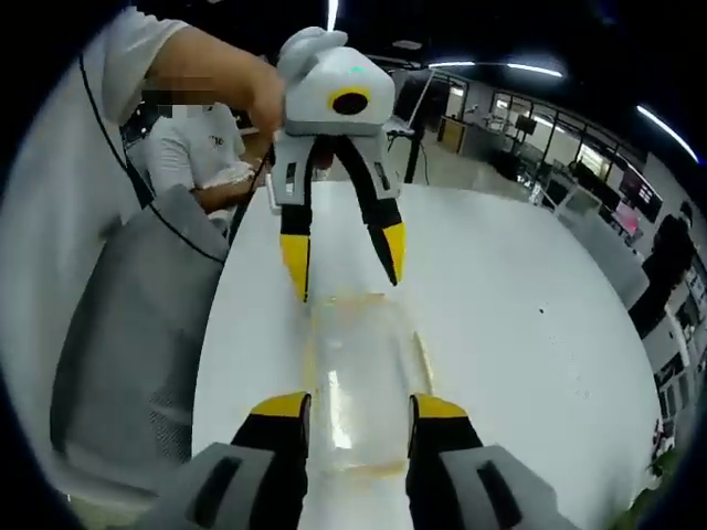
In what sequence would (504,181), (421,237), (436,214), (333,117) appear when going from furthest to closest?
(504,181) → (436,214) → (421,237) → (333,117)

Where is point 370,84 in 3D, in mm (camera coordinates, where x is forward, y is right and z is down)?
(110, 10, -127)

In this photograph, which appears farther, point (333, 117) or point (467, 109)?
point (467, 109)

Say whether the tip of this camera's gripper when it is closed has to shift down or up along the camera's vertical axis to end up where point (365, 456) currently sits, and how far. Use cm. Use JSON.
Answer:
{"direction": "down", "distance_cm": 13.2}

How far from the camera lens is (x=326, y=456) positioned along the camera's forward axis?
0.194 meters

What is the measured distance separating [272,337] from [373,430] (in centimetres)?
17.4

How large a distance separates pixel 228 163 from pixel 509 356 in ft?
3.258

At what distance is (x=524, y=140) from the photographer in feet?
9.828

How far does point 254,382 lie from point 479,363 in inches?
11.75

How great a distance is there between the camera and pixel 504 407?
0.230 m

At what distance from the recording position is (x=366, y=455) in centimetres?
19.8

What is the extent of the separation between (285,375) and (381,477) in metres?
0.164

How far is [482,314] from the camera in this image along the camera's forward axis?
0.338 meters

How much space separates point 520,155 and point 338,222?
4.780 meters

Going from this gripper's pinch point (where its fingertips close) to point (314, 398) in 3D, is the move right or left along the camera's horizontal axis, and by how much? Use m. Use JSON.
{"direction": "left", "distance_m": 0.057}

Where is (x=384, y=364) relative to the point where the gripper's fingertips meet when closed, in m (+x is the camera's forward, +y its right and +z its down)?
(0.148, 0.027, 0.050)

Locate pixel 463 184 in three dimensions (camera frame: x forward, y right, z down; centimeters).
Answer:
(252.2, 136.9, -120.9)

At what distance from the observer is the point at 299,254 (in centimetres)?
15.9

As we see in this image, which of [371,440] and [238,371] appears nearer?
[371,440]

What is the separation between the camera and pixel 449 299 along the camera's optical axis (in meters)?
0.354

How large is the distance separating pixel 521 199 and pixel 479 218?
309.9 centimetres

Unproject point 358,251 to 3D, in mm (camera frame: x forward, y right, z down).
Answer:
(420, 7, -54)

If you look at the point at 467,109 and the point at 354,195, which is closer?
the point at 354,195

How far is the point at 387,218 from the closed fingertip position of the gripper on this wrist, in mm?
118

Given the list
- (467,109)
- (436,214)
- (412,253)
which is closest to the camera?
(412,253)

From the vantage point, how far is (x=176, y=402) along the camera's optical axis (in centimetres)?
20.8

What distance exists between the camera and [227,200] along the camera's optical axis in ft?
2.110
